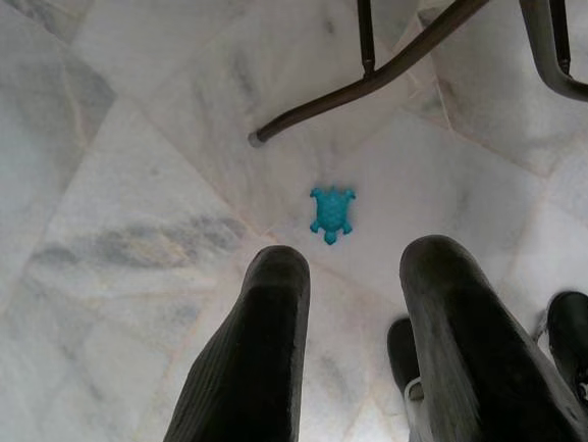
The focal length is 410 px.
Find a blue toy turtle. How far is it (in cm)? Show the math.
Position in the image: (332, 213)
Opposite edges: (332, 186), (332, 244)
Apparent span = 244 - 186 = 58 px
True span ≈ 9.4 cm
Depth = focal length · true span / apparent span = 410 · 9.4 / 58 = 66.4 cm
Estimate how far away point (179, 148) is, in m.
0.706
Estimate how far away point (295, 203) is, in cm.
67.9
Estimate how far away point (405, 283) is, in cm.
10.2
